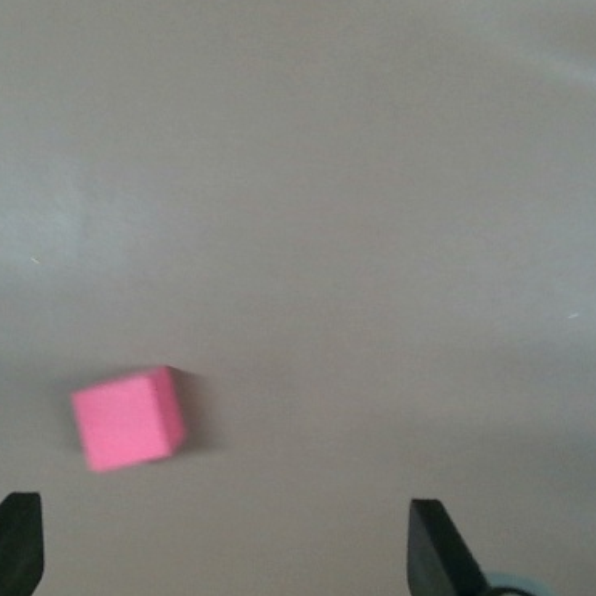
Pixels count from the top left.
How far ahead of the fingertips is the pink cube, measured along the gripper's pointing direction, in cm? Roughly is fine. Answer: 28 cm.
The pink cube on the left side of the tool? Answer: Yes.
